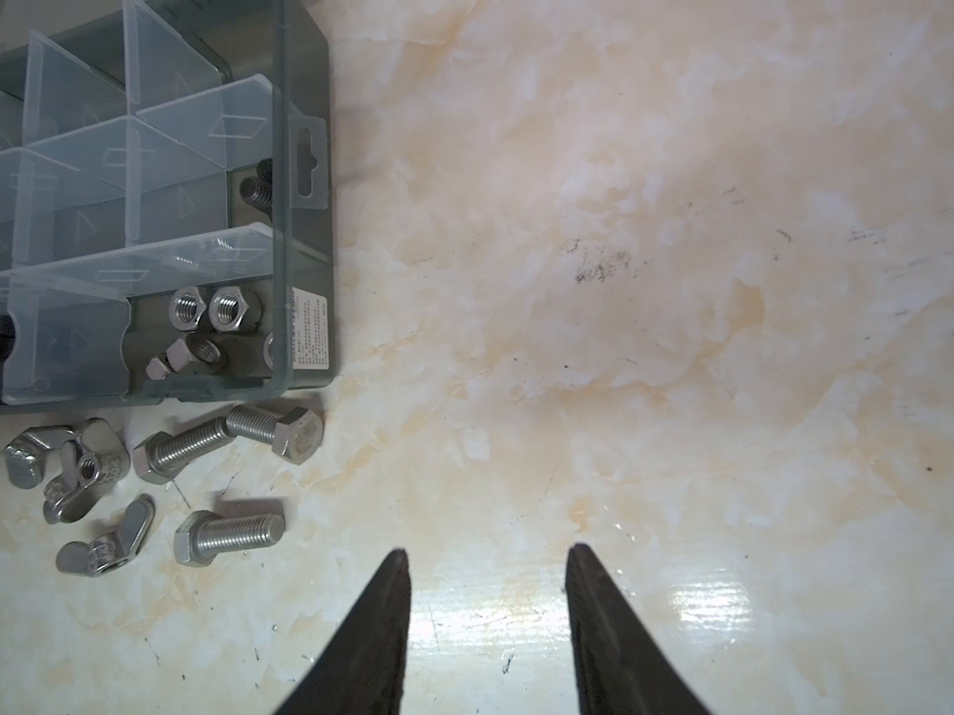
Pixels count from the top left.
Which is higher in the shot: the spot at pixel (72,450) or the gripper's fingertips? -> the spot at pixel (72,450)
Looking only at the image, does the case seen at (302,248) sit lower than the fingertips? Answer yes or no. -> no
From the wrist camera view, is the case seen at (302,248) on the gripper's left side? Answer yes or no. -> yes
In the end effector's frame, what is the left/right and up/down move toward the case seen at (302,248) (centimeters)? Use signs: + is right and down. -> -9.2, -4.2
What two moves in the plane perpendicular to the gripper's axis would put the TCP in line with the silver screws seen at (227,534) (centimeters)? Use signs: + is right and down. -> -14.0, 8.8
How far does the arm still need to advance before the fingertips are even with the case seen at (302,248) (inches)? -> 5.0
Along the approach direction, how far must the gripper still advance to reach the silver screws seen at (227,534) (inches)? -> 3.3
